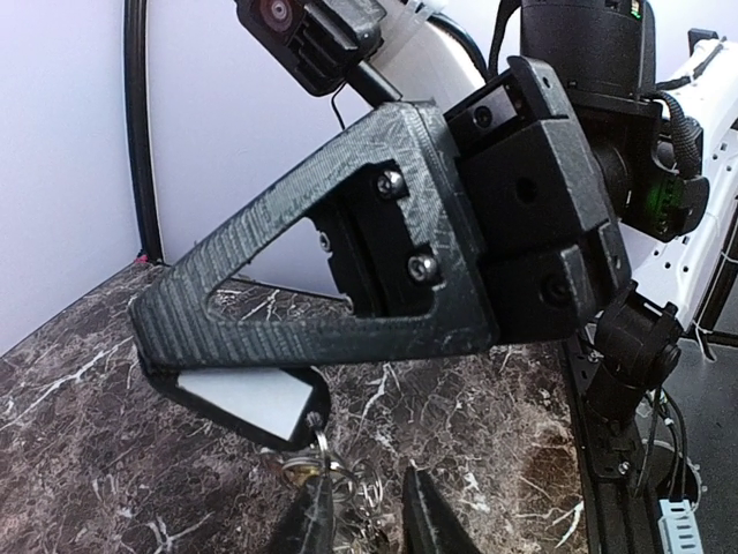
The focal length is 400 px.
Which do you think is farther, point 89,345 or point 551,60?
point 89,345

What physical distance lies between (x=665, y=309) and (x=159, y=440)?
0.481 m

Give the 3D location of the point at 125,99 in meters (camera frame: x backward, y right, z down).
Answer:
(-0.565, -0.413, -0.315)

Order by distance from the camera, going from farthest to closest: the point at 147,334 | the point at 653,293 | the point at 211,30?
the point at 211,30
the point at 653,293
the point at 147,334

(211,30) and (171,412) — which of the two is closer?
(171,412)

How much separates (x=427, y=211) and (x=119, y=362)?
1.504 feet

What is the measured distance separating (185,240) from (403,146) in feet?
2.308

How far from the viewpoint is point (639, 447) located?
1.037 ft

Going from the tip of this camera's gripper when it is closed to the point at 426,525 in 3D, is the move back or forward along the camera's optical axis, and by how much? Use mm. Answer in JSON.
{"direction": "back", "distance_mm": 27}

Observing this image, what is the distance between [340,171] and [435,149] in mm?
25

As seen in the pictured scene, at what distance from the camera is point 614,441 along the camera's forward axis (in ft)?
1.068

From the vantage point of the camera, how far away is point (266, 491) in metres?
0.293

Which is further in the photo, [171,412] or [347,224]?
[171,412]

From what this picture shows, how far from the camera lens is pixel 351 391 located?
408 millimetres

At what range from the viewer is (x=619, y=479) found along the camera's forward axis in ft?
0.942

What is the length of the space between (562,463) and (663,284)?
0.633ft

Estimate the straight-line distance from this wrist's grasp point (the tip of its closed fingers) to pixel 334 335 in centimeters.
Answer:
4.4

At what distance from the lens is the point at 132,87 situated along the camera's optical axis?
55.4 centimetres

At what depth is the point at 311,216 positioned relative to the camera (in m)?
0.118

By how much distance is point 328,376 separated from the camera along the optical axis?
16.74 inches

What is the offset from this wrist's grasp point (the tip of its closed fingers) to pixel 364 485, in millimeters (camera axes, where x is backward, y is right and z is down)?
(-213, 2, 121)

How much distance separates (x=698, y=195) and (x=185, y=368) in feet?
0.732

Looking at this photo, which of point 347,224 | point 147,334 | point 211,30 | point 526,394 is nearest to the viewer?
point 147,334

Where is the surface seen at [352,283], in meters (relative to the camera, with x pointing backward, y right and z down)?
(-0.113, -0.002, 0.001)

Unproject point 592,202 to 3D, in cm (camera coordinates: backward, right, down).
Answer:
(-7.7, 5.2, -1.7)

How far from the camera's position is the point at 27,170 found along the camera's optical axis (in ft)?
1.345

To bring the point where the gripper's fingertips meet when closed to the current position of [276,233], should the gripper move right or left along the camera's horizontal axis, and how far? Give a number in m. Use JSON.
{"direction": "left", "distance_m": 0.020}
